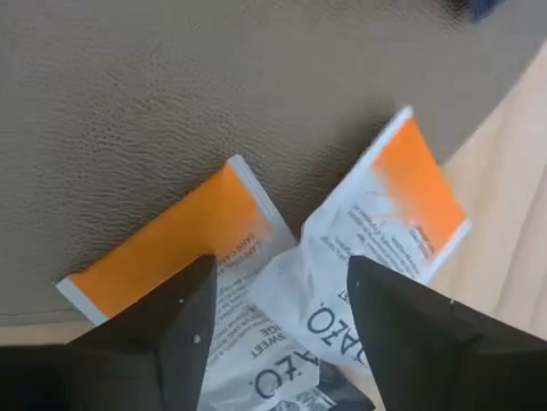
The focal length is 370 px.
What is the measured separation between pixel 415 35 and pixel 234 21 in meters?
0.061

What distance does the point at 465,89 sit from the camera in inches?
5.38

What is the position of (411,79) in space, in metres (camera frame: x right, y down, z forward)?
(0.046, -0.042, 0.127)

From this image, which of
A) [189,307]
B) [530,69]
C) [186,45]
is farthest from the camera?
[530,69]

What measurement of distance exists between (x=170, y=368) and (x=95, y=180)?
60 millimetres

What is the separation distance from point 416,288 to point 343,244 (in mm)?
35

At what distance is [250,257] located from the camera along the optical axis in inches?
4.33

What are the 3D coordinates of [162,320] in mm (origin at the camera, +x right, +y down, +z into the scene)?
(-20, 20, 65)

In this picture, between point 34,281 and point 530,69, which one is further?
point 530,69

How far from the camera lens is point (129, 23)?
0.301 ft

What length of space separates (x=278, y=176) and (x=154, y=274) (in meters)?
0.048

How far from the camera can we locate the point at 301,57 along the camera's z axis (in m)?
0.110

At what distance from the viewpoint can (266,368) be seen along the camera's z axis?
0.122 metres

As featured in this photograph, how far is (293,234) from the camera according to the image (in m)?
0.115

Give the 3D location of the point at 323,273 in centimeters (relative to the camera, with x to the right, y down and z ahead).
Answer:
(1.5, 2.1, 11.5)

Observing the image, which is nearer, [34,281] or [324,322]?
[34,281]

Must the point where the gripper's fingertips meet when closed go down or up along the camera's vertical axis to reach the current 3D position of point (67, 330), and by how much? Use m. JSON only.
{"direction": "down", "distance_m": 0.018}

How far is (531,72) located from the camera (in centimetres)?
14.8

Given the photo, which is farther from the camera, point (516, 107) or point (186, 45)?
point (516, 107)

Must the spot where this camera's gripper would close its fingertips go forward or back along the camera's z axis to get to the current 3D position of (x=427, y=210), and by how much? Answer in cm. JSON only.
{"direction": "forward", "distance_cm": 2.2}

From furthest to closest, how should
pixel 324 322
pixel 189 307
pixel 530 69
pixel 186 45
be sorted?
pixel 530 69 → pixel 324 322 → pixel 186 45 → pixel 189 307

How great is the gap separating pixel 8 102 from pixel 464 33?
142 millimetres

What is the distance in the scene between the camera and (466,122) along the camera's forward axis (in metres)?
0.141

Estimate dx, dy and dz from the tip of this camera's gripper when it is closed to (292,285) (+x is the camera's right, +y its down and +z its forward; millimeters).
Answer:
(2, 5, 3)

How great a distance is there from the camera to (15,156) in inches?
3.54

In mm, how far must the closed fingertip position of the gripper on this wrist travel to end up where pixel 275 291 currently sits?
8

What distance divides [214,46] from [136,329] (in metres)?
0.076
